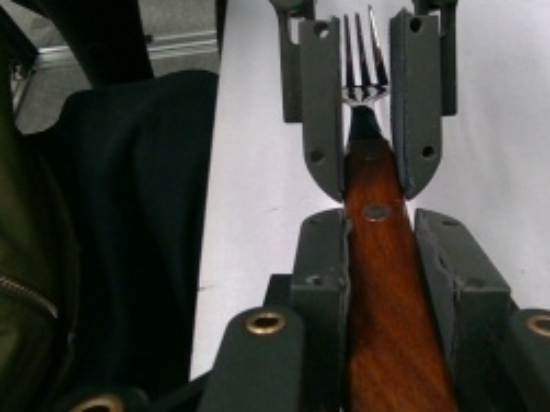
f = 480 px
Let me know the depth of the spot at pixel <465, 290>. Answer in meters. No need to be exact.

0.07

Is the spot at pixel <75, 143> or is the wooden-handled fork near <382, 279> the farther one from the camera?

spot at pixel <75, 143>

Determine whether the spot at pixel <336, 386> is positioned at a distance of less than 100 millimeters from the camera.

Yes.

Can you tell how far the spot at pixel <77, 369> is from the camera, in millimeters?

259

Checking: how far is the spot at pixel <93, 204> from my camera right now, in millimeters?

268

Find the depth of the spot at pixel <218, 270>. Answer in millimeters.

200

